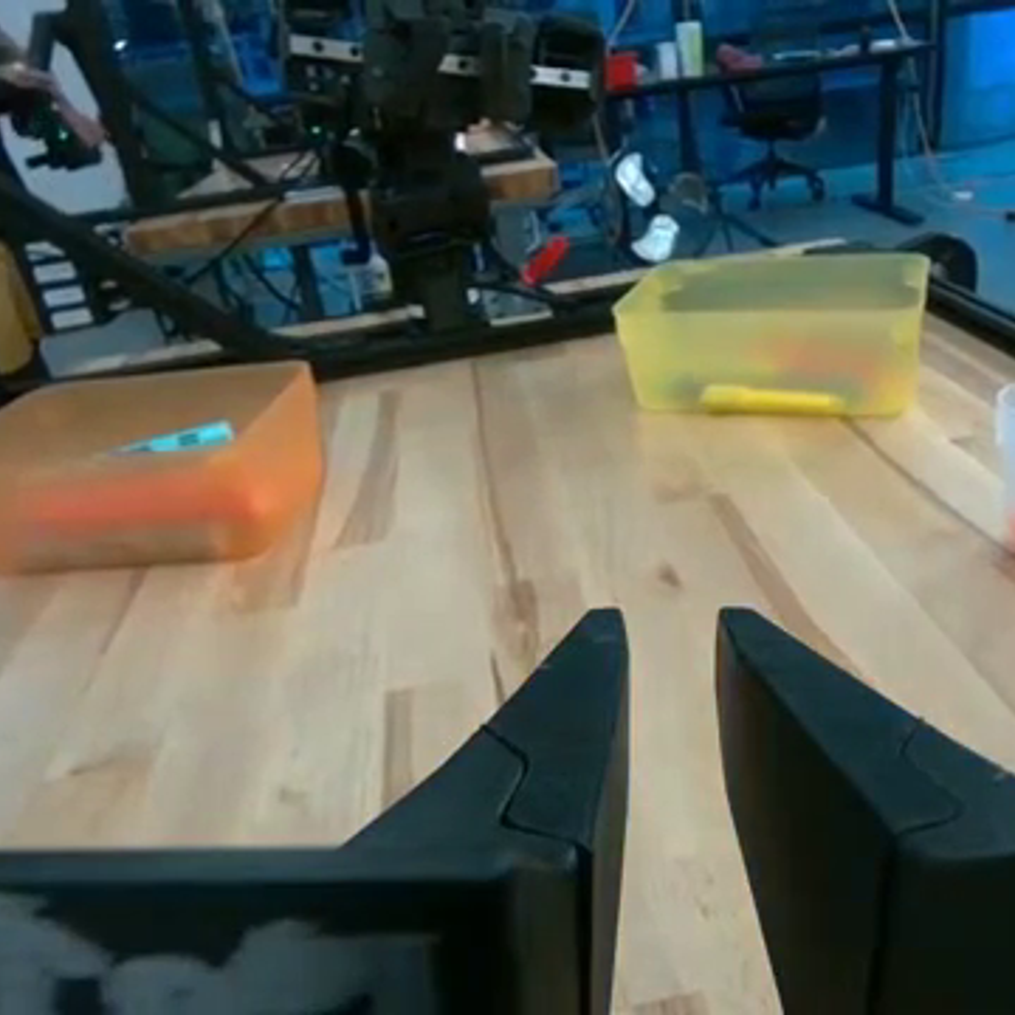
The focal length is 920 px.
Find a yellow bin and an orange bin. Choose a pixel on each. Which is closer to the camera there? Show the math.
Yellow bin: at (768, 334), depth: about 54.1 cm
Orange bin: at (54, 497), depth: about 46.9 cm
Depths: 46.9 < 54.1
Answer: orange bin
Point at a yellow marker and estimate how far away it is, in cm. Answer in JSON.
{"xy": [726, 396], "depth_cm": 56.6}
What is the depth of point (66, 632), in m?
0.435
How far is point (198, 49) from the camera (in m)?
2.342
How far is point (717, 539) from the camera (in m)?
0.442
